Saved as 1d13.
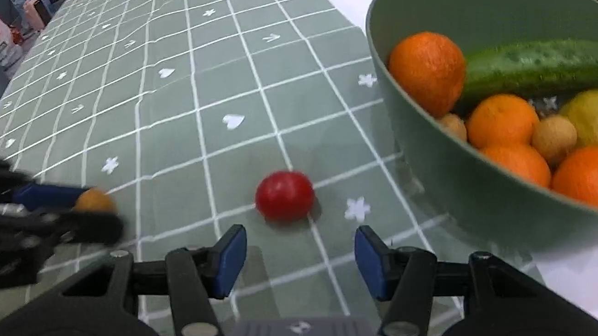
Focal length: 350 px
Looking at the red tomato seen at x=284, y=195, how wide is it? ~3.0 centimeters
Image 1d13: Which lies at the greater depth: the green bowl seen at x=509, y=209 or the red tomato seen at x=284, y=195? The red tomato
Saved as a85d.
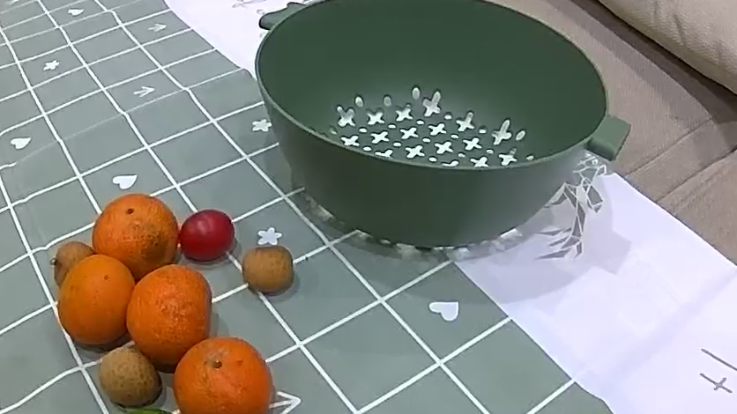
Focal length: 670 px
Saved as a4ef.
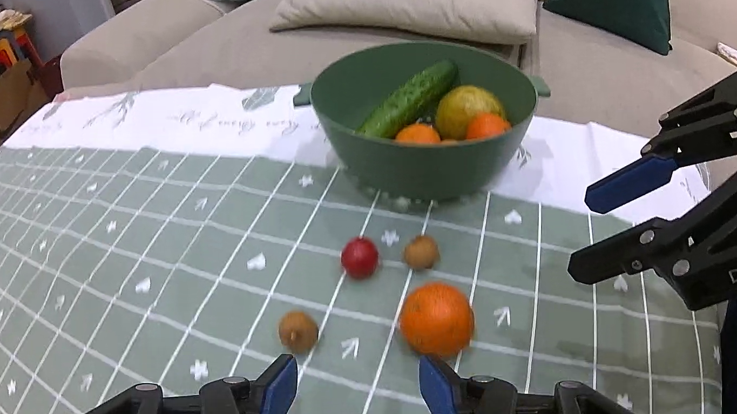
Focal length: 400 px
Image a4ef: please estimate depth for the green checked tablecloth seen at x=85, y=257 ~34.1 centimeters
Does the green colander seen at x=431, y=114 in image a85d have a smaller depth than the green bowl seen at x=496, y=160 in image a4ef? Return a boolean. False
